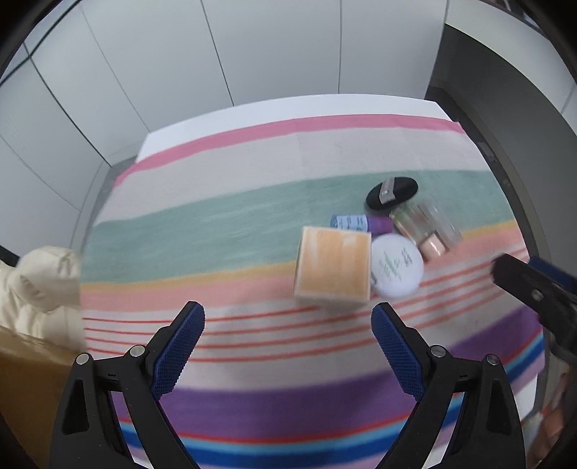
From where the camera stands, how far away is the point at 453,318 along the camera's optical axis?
0.523ft

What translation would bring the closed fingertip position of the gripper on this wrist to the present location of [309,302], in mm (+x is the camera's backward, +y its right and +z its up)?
(-34, 18, -10)

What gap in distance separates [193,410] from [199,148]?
31.4 centimetres

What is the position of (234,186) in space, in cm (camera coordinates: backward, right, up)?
(-23.7, -5.8, 6.4)

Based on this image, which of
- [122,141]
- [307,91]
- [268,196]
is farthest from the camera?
[122,141]

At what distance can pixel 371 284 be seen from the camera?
169mm

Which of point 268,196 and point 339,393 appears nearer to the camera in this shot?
point 339,393

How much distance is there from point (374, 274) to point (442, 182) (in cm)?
16.5

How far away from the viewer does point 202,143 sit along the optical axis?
27.6 centimetres

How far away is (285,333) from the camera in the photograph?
0.174 m

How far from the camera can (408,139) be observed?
0.248 meters

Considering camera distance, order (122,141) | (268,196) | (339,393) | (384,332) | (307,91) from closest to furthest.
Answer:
(384,332) < (339,393) < (268,196) < (307,91) < (122,141)

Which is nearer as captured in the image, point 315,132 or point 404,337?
point 404,337

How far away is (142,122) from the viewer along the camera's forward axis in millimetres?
817

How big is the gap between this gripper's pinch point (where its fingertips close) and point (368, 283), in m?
0.056

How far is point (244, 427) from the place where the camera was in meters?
0.142

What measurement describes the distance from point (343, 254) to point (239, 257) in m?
0.100

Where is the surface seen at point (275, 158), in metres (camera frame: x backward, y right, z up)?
(-0.248, -0.014, 0.101)

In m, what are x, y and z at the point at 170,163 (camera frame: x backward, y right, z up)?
(-0.267, -0.165, 0.114)

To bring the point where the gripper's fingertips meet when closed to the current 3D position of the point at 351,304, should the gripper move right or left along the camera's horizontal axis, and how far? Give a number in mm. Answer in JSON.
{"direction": "right", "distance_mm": 45}

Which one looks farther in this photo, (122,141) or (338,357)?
(122,141)

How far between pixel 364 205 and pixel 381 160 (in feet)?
0.240

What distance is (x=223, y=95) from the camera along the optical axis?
782mm

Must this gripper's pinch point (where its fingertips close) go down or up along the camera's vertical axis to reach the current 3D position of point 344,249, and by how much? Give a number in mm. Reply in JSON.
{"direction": "up", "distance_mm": 31}

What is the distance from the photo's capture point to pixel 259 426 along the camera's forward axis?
14.2cm

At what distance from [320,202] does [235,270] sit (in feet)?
0.348

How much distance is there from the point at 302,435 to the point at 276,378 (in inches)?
2.39
